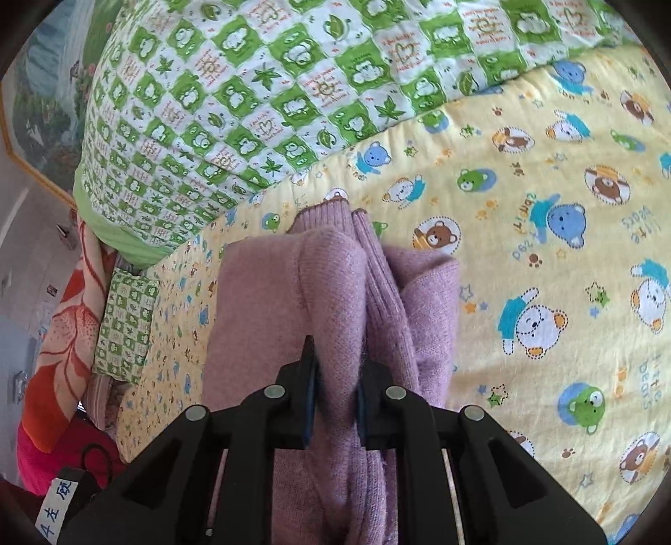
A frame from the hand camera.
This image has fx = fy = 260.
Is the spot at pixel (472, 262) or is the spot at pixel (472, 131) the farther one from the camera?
the spot at pixel (472, 131)
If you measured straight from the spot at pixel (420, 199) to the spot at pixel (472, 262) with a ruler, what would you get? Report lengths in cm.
6.4 cm
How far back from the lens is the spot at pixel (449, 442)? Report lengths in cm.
6.2 cm
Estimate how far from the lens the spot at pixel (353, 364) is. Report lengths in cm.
9.2 cm
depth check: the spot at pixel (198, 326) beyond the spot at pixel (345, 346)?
yes
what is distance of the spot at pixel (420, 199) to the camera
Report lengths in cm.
16.8 cm
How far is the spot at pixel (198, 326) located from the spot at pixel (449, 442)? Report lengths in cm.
38.1 cm
